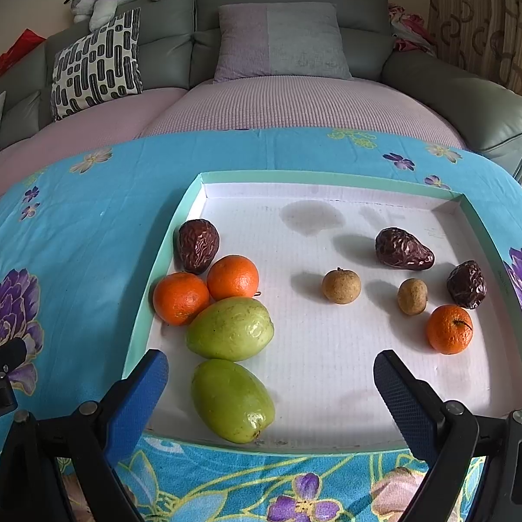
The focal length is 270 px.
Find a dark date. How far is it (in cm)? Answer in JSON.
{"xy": [198, 244], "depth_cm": 19.6}
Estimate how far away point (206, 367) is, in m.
0.138
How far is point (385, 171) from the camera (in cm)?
30.5
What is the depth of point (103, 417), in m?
0.061
